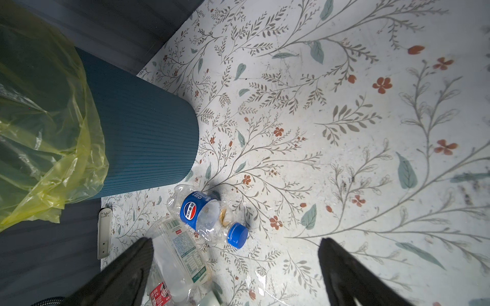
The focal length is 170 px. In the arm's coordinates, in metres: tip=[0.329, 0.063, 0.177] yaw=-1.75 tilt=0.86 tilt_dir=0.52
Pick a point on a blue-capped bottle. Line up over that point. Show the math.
Blue-capped bottle: pixel (201, 212)
Going straight down, the gripper lands at: (309, 206)
Gap right in the image ≈ -0.151 m
Gap up in the image ≈ -0.014 m
Image right, in the arm's axes = (cos(yaw), sin(yaw)) = (cos(-1.75), sin(-1.75)) = (-0.178, -0.984)
Image up, in the arm's axes = (-sin(yaw), cos(yaw)) = (0.984, -0.178)
Move = gap right × image right + gap up × image up = -0.151 × (-0.178, -0.984) + (-0.014) × (0.984, -0.178) = (0.013, 0.151) m
New position = tip + move = (0.329, 0.063) + (0.013, 0.151) = (0.342, 0.214) m
Distance to move = √(0.013² + 0.151²) = 0.152 m
Lined up to begin with (within 0.02 m)? 0.152 ≥ 0.02, so no
